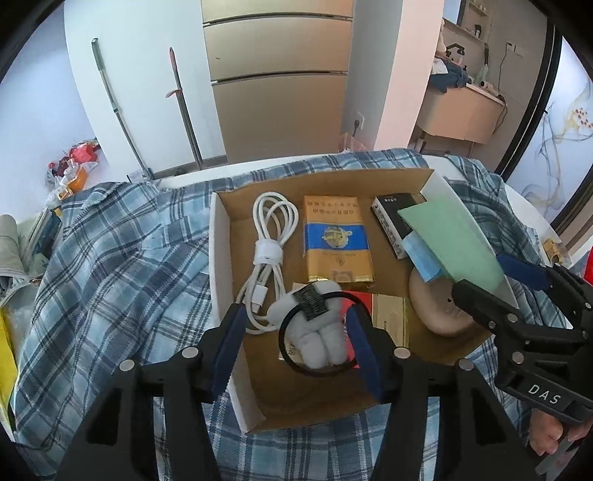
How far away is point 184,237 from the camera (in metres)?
0.21

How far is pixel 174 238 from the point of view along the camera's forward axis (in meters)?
0.20

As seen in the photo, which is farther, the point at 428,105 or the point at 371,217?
the point at 428,105

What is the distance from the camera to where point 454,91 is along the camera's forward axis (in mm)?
773

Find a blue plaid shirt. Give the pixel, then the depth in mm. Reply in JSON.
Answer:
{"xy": [111, 266], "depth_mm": 164}

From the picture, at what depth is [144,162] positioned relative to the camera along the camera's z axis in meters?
1.25

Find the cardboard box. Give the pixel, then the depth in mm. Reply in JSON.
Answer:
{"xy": [222, 281], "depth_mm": 150}

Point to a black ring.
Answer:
(319, 335)

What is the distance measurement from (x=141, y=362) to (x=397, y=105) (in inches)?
50.35

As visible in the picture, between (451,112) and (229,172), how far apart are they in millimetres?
1356

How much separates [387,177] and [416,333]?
0.504ft

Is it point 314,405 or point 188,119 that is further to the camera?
point 188,119

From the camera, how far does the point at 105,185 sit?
0.654 ft

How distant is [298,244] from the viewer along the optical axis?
20.0 centimetres

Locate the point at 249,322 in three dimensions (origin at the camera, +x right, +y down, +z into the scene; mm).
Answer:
(-34, 53, 159)

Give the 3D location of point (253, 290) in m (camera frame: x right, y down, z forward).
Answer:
(-0.032, 0.031, 0.166)

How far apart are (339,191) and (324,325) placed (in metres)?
0.14

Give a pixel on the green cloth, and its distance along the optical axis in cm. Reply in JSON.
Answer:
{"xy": [449, 237], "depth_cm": 14.7}

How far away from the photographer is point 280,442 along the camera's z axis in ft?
0.38

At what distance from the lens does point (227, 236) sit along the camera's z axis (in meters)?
0.19

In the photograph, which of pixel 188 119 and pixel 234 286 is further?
pixel 188 119
